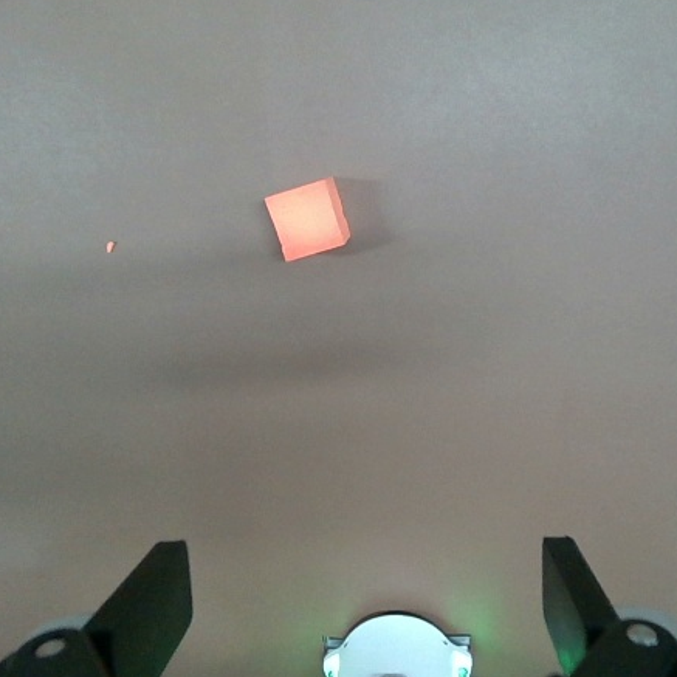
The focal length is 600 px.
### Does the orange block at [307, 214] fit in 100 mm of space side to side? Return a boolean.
true

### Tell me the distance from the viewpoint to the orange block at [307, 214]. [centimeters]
55.3 cm

